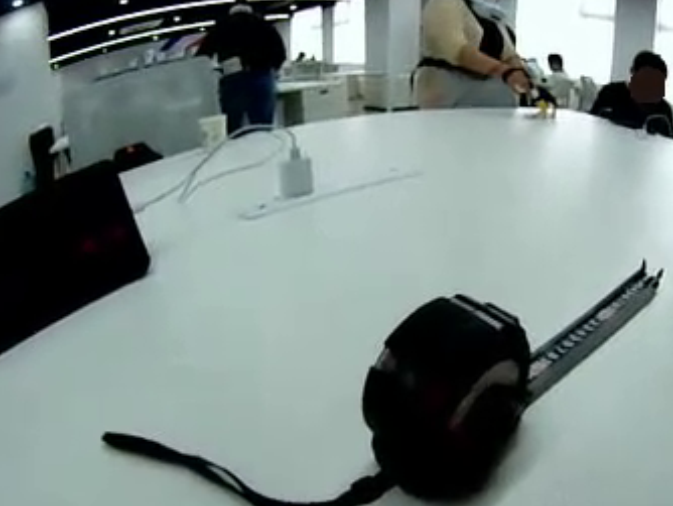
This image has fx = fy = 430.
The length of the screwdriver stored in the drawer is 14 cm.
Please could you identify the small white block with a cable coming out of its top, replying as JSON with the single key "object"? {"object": "charger plug"}
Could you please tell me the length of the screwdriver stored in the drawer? The screwdriver stored in the drawer is 14 cm long.
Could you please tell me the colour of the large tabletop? The tabletop is white.
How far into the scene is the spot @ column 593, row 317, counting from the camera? 0.29 metres
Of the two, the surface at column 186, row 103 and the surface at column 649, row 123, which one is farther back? the surface at column 649, row 123
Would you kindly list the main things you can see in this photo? I can see a tape measure with a wrist strap, a white plug with a cable, a dark object at the left edge, a pale cup, a white table and some people in the background.
